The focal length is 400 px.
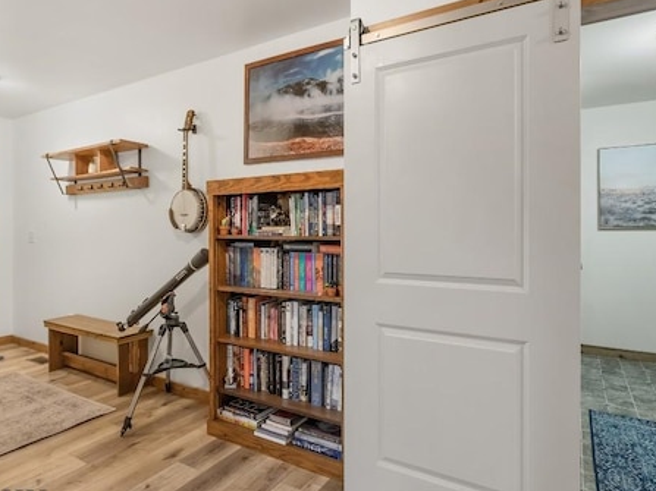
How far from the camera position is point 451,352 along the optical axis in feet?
5.29

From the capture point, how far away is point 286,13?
88.7 inches

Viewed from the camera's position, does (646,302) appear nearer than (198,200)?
No

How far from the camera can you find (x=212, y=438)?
2.44m

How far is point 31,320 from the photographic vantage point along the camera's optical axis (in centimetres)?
433

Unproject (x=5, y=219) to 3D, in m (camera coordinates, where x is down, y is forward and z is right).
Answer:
(-0.30, 4.46, -3.50)

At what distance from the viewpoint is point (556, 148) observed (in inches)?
54.2

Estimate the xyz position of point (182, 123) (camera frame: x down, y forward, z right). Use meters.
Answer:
(-0.93, 3.05, -1.10)

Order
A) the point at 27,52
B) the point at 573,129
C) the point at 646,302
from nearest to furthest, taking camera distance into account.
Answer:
1. the point at 573,129
2. the point at 27,52
3. the point at 646,302

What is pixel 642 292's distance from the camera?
3.78 m

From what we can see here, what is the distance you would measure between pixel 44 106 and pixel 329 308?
12.5 ft

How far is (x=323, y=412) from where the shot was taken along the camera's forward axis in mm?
2092

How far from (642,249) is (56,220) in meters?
5.68

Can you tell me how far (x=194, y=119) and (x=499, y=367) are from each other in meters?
2.57

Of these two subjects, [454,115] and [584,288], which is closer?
[454,115]

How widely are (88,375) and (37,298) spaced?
1.38 meters

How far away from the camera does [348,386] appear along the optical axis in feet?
6.17

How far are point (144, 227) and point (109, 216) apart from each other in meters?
0.51

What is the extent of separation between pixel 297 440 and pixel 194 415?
912 millimetres

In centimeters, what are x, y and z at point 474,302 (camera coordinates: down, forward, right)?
(22, 155, 57)

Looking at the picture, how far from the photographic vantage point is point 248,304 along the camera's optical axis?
2397 mm

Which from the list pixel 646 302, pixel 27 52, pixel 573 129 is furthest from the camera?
pixel 646 302
